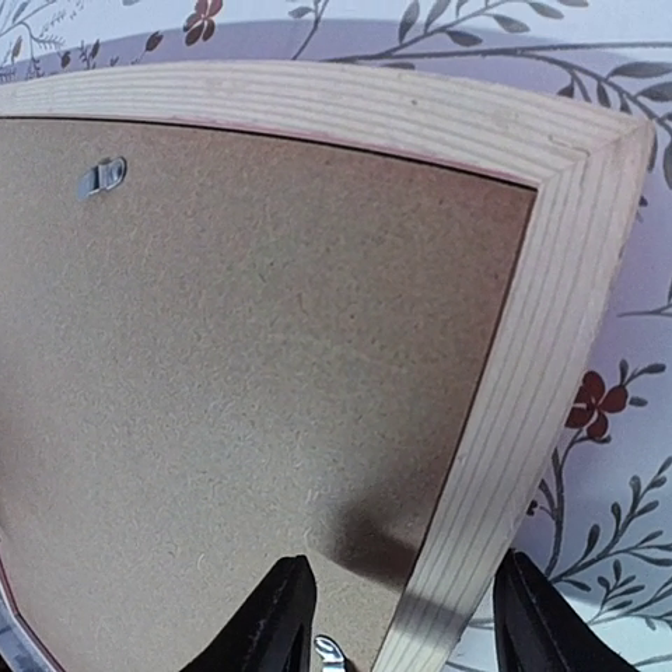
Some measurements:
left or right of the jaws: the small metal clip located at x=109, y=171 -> Left, judging by the image.
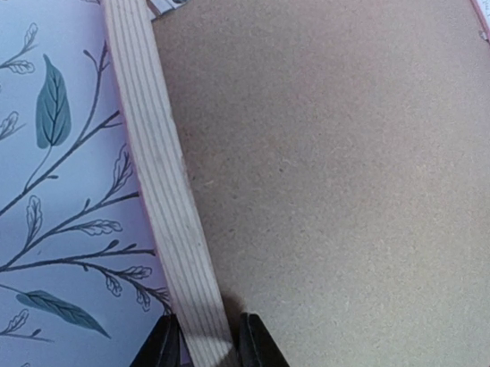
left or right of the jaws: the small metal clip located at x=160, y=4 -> Left, judging by the image.
